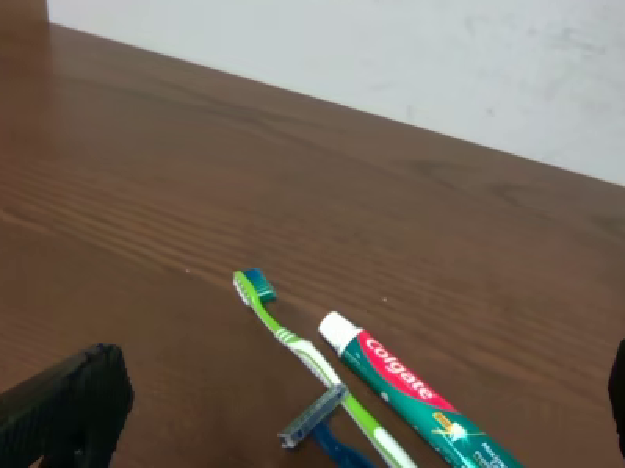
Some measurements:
If the goal is to get the toothpaste tube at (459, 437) nearer the photo's vertical midline, should I tap its right or left side?
Answer: right
Is the toothpaste tube most distant from the left or right edge of the photo?
Answer: left
